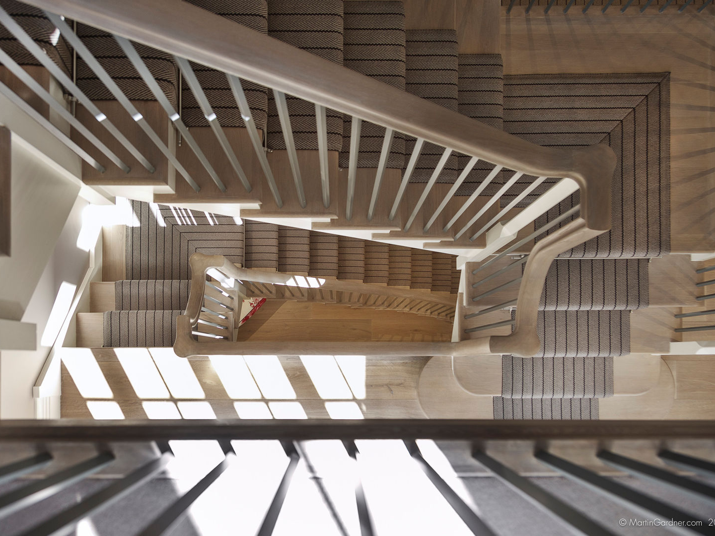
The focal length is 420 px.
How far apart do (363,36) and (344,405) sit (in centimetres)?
230

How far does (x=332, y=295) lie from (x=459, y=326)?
72.8 inches

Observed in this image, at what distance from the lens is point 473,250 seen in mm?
2353

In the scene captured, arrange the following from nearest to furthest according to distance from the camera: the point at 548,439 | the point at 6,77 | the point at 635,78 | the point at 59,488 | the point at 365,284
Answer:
the point at 59,488
the point at 548,439
the point at 6,77
the point at 635,78
the point at 365,284

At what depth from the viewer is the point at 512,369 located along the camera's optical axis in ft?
9.88

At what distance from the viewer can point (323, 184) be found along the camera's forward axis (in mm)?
1707

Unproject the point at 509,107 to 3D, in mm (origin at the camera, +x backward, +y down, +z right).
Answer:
(-2789, -1059, 999)

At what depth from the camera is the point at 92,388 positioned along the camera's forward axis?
9.18ft

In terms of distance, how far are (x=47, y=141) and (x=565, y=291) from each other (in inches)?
112

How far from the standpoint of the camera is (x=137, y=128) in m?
1.65

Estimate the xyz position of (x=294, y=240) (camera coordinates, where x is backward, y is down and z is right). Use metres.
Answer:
(-3.66, -0.24, -0.56)

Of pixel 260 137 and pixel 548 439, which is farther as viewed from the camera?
pixel 260 137

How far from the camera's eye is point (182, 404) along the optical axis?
9.18 feet

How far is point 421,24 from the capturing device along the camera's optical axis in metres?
2.65

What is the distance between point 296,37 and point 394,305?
321cm

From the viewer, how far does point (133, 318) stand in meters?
3.11

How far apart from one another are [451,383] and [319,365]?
947mm

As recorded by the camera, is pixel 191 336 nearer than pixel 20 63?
No

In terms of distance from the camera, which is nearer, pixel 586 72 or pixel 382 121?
pixel 382 121

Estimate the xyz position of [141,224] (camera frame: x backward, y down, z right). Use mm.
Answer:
(-3581, -383, -1907)

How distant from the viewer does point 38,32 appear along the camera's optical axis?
4.78 ft

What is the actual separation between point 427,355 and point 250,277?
130 cm

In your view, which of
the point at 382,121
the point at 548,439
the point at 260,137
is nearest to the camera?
the point at 548,439
